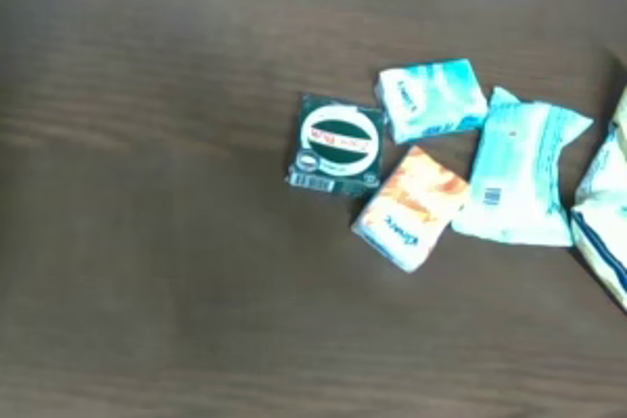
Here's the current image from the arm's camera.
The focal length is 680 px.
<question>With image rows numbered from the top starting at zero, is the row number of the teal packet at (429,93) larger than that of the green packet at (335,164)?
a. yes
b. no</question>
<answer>b</answer>
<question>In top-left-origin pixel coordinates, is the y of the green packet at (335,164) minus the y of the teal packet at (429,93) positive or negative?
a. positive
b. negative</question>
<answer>a</answer>
